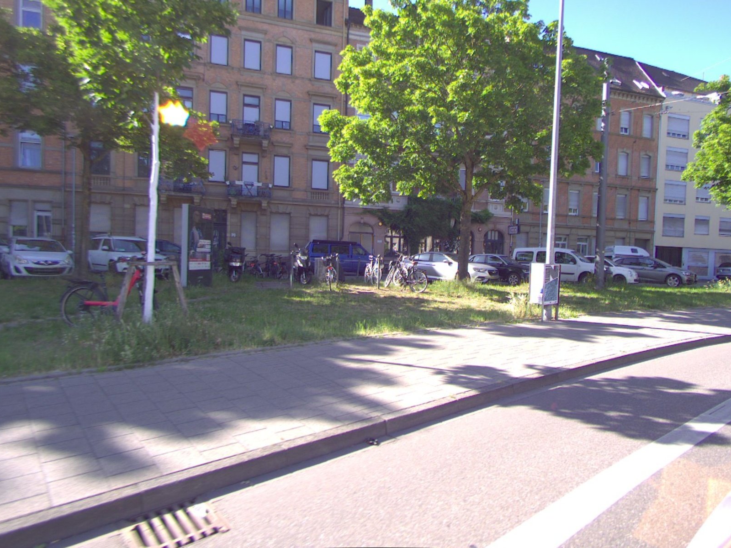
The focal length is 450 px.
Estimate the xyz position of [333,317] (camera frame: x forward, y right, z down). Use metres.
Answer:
(9.01, -0.63, 0.82)

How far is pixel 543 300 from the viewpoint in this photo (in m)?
10.0

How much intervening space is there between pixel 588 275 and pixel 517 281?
4.14 meters

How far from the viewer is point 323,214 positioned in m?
30.3

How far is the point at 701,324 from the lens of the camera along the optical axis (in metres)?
10.1

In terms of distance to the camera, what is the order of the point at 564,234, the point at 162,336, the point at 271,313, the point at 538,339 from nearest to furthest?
1. the point at 162,336
2. the point at 538,339
3. the point at 271,313
4. the point at 564,234

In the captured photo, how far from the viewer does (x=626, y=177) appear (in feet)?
119

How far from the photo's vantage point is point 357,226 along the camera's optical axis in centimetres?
3610

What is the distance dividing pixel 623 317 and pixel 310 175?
2242 centimetres

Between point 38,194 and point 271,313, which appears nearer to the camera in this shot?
point 271,313

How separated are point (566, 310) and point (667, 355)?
3.80 m

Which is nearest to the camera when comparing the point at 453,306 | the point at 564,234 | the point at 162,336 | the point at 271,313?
the point at 162,336

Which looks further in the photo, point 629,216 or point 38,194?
point 629,216

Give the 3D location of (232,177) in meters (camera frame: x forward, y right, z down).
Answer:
(28.44, -8.26, -5.75)

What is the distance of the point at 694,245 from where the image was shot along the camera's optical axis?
3860cm

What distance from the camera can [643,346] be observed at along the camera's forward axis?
7.59m

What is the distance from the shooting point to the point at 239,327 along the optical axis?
7.57m

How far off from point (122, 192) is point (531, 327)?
25.6m

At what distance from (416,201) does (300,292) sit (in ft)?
61.4

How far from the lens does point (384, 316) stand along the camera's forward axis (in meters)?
8.90

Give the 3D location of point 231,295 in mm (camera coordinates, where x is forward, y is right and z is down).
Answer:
(11985, -3485, 546)

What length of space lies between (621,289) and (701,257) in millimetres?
29095

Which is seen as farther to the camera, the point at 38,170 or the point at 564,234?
the point at 564,234
